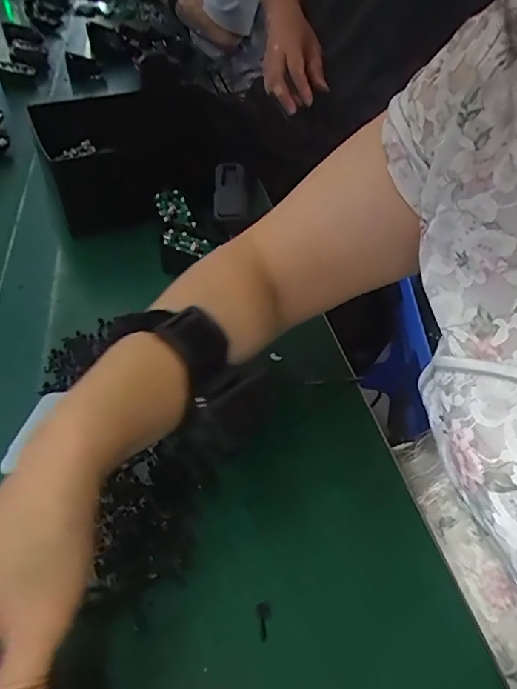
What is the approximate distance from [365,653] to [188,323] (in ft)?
0.687

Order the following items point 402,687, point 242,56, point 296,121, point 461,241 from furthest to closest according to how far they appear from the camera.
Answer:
point 242,56 → point 296,121 → point 402,687 → point 461,241

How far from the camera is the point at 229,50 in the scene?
1039mm

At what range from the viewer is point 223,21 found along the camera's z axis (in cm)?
94.7

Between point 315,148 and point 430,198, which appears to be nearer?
point 430,198

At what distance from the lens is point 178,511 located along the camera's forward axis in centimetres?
31.5

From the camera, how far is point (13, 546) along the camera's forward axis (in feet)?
0.664

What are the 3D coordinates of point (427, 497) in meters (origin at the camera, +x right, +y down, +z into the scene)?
(0.115, 0.104, 0.345)

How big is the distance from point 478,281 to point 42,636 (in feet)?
0.792

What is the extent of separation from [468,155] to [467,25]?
65 millimetres

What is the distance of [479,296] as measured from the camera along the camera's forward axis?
240mm

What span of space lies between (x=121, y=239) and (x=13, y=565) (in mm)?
439

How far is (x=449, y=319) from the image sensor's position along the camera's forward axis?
242 mm

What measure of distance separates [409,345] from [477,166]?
47.7 cm

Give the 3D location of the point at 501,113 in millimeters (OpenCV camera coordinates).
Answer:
(102, -97, 212)

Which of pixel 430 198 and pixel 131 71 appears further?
pixel 131 71

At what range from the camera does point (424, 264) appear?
258 millimetres

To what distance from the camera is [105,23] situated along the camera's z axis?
937mm

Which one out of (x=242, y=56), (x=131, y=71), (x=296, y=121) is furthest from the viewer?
(x=242, y=56)

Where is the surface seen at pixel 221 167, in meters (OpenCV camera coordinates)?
(-0.037, -0.180, 0.514)

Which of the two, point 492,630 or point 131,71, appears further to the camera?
point 131,71

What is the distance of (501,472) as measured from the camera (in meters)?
0.220

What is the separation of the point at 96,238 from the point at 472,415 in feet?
1.513
